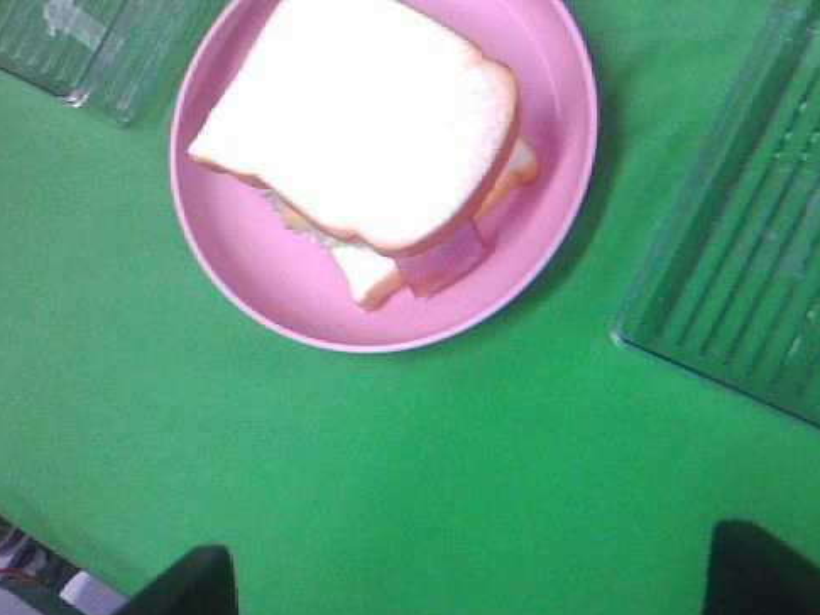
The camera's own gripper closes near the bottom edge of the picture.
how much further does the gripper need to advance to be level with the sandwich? 294 millimetres.
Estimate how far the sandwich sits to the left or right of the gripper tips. 35 millimetres to the left.
